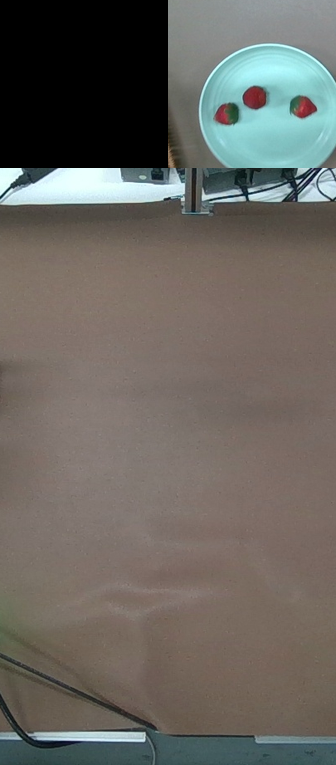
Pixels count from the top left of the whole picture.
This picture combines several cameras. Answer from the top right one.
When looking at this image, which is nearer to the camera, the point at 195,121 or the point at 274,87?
the point at 274,87

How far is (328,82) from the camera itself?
0.408 m

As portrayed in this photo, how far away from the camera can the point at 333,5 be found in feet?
1.329

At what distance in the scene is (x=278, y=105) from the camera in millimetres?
441

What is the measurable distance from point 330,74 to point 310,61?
0.033m

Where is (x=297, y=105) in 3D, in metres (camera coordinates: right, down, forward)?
(0.061, 0.029, 0.409)

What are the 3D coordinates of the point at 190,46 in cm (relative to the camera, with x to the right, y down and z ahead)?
(-8.2, -5.1, 44.9)

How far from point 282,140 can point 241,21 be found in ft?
0.583

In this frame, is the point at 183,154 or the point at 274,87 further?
the point at 183,154

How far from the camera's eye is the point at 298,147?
1.462ft

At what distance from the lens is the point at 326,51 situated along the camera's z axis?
0.419 m

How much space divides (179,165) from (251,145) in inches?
4.53

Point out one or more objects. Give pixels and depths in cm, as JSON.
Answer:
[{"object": "berries", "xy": [255, 98], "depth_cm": 41.9}]

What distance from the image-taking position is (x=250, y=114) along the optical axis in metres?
0.450

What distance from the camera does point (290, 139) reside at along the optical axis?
0.446 meters

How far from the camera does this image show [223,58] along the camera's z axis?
44.5 centimetres

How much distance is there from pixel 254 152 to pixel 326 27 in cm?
21.0
